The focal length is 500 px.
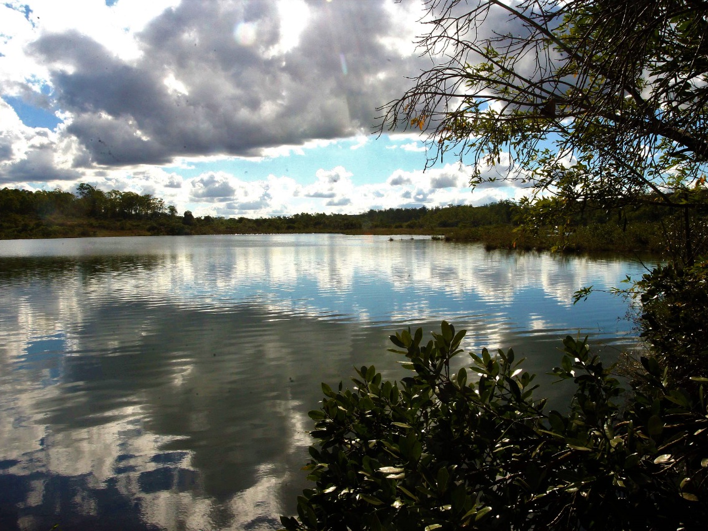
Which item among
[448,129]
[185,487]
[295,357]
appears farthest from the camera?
[295,357]

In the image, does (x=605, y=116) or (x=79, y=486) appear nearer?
(x=605, y=116)

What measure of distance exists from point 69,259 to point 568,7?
37993 millimetres

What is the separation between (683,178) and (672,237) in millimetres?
3377

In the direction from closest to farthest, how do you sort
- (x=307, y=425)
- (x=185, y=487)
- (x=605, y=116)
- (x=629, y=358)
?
(x=605, y=116) < (x=185, y=487) < (x=307, y=425) < (x=629, y=358)

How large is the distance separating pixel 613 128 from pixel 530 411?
199 centimetres

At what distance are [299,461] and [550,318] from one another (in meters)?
8.89

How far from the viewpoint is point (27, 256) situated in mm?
38785

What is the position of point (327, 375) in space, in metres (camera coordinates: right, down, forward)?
(-0.44, 1.82, 8.24)

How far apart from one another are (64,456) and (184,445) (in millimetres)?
1305

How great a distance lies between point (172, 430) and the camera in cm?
635

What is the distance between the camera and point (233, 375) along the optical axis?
8372mm

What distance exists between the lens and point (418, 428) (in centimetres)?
255

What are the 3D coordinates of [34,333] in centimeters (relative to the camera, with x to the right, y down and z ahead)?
(-746, 159, 1174)

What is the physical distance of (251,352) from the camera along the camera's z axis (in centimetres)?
977

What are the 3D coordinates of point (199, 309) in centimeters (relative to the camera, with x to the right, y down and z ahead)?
(-448, 128, 1448)

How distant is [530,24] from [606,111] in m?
0.82

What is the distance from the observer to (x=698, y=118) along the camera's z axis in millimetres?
3235

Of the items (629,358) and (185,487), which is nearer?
(185,487)

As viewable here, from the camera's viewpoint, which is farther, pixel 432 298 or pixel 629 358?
pixel 432 298

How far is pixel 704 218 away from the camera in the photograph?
7476 mm

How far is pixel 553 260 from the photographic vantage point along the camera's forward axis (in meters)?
28.6

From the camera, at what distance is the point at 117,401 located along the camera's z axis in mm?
7272
